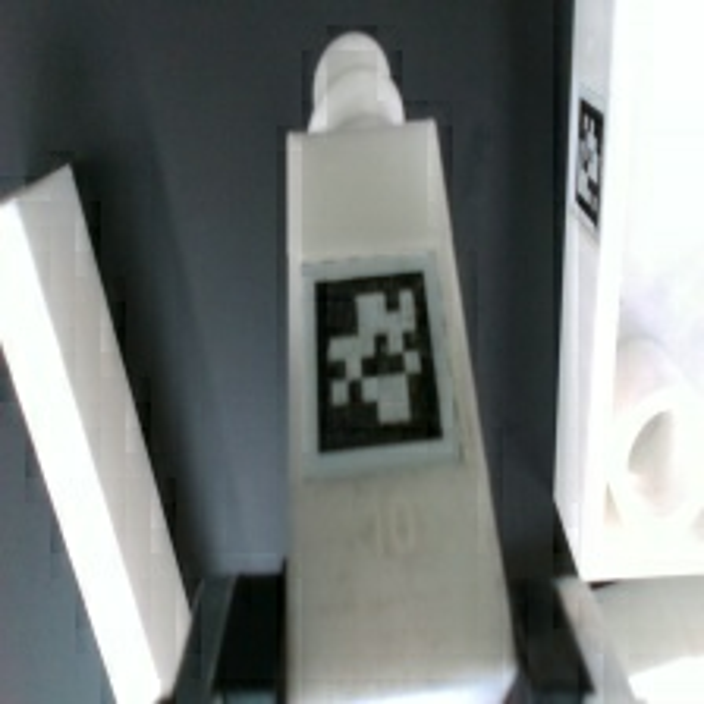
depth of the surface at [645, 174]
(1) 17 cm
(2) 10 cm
1
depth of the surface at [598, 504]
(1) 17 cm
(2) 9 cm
1
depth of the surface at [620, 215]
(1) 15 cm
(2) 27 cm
1
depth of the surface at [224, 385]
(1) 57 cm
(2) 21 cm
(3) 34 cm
2
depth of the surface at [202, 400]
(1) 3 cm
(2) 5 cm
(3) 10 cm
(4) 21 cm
4
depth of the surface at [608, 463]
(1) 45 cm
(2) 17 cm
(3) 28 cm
2
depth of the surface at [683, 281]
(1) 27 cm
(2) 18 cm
2
